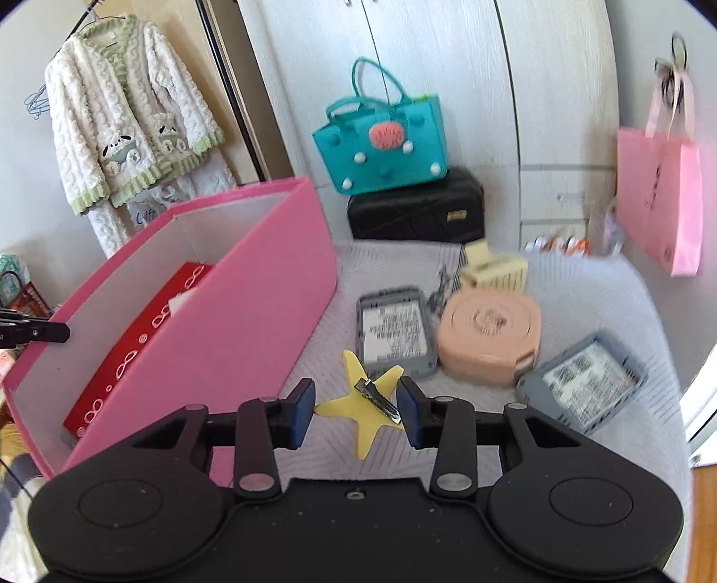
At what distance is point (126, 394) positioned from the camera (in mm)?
126

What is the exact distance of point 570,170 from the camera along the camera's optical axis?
2.618ft

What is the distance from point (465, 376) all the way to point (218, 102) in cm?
123.1

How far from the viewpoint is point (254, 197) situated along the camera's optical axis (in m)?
0.305

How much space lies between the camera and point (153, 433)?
74 mm

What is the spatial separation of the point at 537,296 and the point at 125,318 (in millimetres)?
410

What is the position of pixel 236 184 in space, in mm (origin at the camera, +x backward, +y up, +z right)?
(-1219, 521, -482)

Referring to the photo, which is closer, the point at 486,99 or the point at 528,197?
the point at 486,99

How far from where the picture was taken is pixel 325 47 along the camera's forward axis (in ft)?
2.348

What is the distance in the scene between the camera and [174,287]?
34.9 centimetres

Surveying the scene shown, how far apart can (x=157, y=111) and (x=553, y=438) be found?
122.3 cm

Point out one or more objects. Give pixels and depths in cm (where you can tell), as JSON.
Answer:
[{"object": "pink box", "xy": [250, 286], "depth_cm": 20.9}, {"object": "peach round case", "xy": [489, 335], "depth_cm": 21.1}, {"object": "pink bag", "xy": [658, 197]}, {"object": "black suitcase", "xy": [417, 211], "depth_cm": 79.3}, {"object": "teal felt bag", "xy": [386, 143], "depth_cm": 71.2}, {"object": "yellow star hair clip", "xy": [363, 421], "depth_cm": 14.3}]

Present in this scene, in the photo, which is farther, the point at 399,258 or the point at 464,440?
the point at 399,258

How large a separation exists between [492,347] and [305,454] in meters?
0.140

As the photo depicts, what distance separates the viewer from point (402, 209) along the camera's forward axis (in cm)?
79.6

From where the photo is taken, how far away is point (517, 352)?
0.196 metres

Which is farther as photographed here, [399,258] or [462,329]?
[399,258]

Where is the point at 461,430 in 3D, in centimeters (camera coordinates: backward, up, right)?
(-7.8, -2.9, 2.6)
